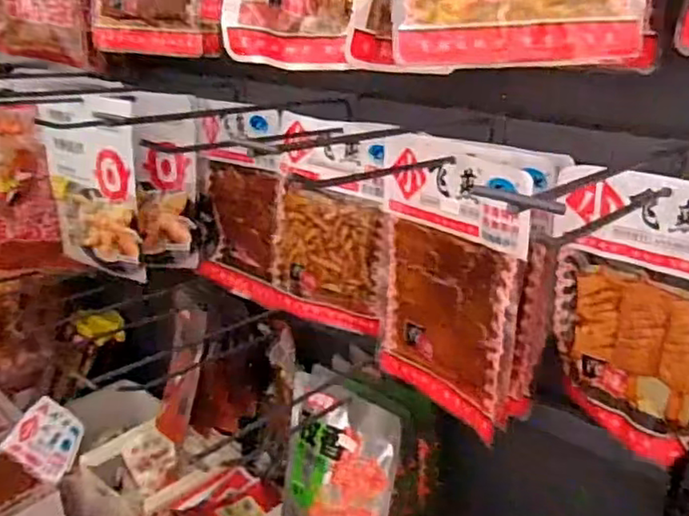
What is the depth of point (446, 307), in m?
0.574
